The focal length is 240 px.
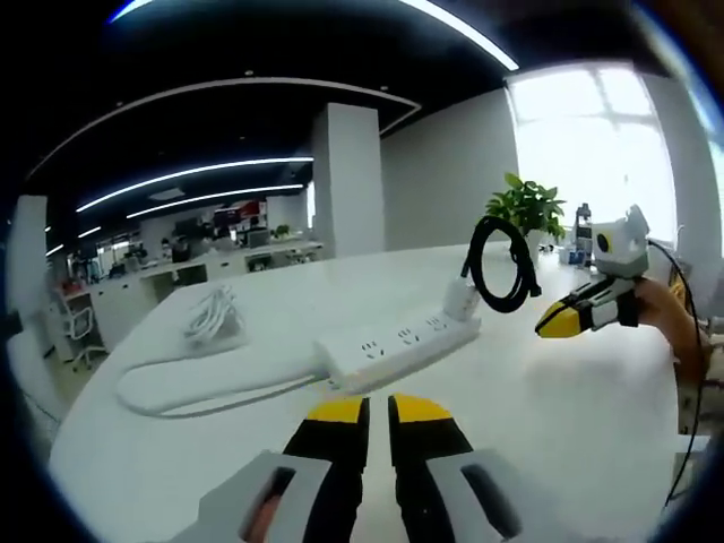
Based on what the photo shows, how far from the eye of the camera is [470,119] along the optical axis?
7.022ft

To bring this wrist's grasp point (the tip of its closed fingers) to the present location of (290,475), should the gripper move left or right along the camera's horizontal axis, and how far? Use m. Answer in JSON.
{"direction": "left", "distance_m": 0.021}

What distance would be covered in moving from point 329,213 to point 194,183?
11.354ft

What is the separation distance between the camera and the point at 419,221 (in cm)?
313.6

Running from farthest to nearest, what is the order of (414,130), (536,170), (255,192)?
(255,192) > (414,130) > (536,170)

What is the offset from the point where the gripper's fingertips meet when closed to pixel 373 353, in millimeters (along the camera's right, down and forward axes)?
(3, 16, 103)

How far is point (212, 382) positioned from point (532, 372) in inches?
13.71

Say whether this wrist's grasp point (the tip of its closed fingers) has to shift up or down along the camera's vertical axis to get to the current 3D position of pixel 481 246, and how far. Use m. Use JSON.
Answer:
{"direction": "up", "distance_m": 0.094}

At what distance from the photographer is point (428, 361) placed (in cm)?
25.2

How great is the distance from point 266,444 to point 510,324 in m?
0.345

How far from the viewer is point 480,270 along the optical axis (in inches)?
10.11

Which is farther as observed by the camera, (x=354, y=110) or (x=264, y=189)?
(x=264, y=189)

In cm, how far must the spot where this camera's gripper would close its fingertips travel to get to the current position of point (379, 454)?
6.9

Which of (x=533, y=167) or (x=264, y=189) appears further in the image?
(x=264, y=189)

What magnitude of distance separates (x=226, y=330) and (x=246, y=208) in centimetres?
472.8

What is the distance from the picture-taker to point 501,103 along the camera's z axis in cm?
176.1

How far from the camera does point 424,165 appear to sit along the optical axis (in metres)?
2.847

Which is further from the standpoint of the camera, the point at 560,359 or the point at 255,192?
the point at 255,192

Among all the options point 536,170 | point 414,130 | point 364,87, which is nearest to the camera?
point 536,170

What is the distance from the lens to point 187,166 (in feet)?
9.364

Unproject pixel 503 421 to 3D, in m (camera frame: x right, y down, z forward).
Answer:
(0.105, 0.110, 0.149)

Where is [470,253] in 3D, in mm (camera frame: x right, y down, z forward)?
(112, -36, 260)

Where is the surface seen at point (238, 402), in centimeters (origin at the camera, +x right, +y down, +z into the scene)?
(-13.0, 11.3, 18.4)

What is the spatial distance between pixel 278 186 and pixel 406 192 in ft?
9.508

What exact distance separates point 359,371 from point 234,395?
131mm

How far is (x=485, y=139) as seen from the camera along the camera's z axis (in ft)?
6.807

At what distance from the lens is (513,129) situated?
70.20 inches
